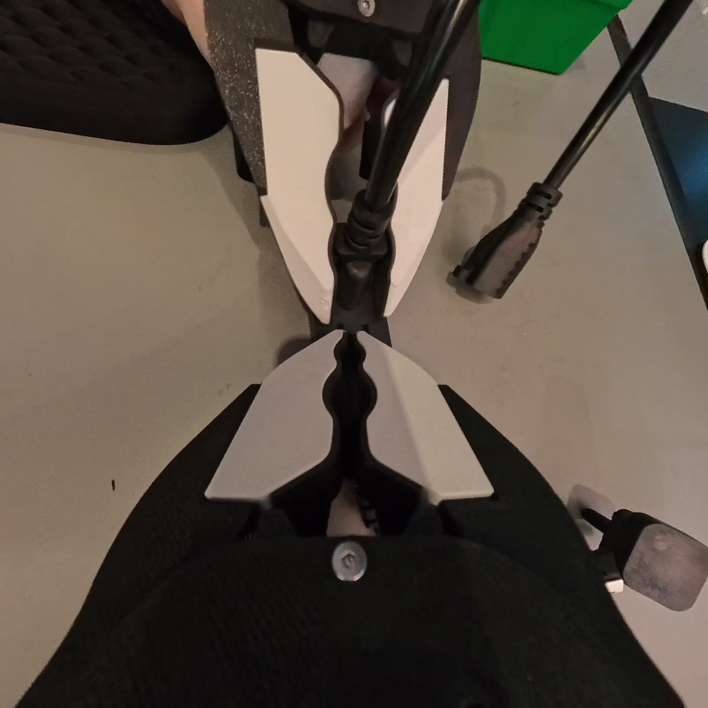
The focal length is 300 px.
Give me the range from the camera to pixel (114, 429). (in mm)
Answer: About 137 millimetres from the camera.
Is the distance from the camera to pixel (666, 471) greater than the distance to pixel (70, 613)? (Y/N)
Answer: Y.
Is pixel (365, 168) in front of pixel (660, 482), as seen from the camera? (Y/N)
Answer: Y.
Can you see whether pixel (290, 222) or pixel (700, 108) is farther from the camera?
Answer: My answer is pixel (700, 108).
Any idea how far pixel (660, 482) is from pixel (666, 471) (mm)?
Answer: approx 11 millimetres
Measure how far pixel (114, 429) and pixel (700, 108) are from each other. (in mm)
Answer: Somewhere around 609 millimetres.
